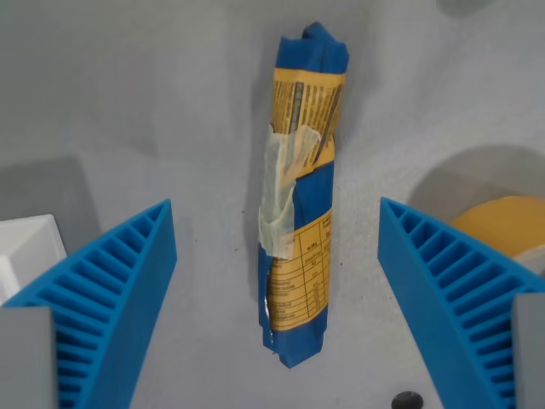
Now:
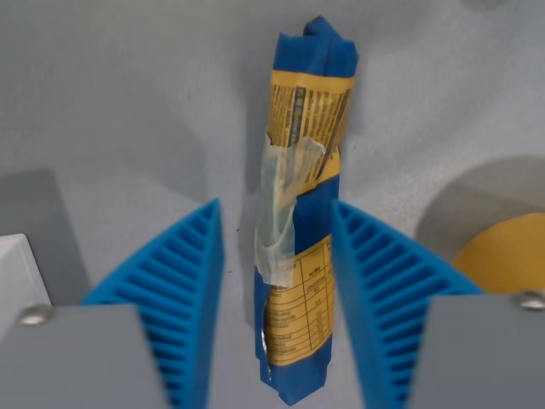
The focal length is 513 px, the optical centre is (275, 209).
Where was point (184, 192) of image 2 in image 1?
[195, 176]
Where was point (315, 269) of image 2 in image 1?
[312, 244]
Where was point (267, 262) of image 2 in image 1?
[270, 236]
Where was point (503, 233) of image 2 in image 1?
[480, 213]
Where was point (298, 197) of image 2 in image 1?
[297, 179]
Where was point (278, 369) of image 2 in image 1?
[279, 333]
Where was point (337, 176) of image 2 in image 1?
[332, 162]
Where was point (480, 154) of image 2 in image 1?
[460, 143]
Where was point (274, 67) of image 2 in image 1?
[276, 66]
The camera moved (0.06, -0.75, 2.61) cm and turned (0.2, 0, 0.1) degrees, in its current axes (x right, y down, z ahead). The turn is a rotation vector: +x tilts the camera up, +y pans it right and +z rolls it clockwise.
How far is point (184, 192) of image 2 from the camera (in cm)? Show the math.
Match in image 1: (195, 176)
Lens distortion: small
Corrected for the turn = (195, 176) rotated by (-0.2, 0, -0.1) degrees = (195, 178)
Disparity in y = 178 − 192 = -14 px
Pixels from centre = 178 − 209 = -31 px
Depth = (focal length × move down − pixels from centre × move ahead) ÷ disparity = (513 × (-0.75) − (-31) × 2.61) ÷ (-14) = (-384.75 − (-80.91)) ÷ (-14) = -303.84 ÷ (-14) = 21.7 cm
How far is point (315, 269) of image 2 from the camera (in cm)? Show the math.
Match in image 1: (312, 244)
Lens distortion: small
Corrected for the turn = (312, 244) rotated by (-0.2, 0, -0.1) degrees = (312, 246)
Disparity in y = 246 − 269 = -23 px
Pixels from centre = 246 − 209 = 37 px
Depth = (focal length × move down − pixels from centre × move ahead) ÷ disparity = (513 × (-0.75) − 37 × 2.61) ÷ (-23) = (-384.75 − 96.57) ÷ (-23) = -481.32 ÷ (-23) = 20.9 cm
